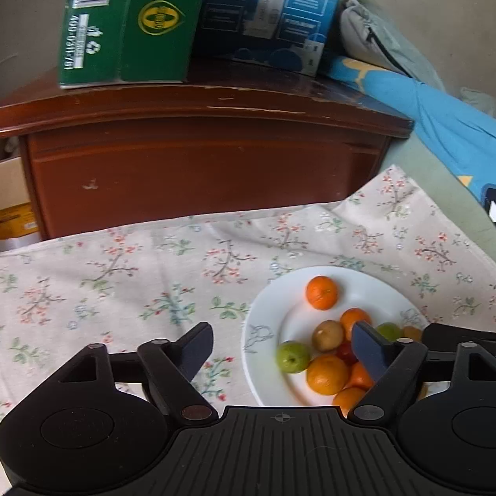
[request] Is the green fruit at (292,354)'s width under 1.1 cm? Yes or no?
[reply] no
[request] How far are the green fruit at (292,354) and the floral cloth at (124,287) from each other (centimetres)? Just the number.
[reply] 16.8
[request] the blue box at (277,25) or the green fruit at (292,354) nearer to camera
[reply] green fruit
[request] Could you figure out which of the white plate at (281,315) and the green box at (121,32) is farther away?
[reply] white plate
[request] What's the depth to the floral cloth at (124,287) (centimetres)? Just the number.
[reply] 24.8
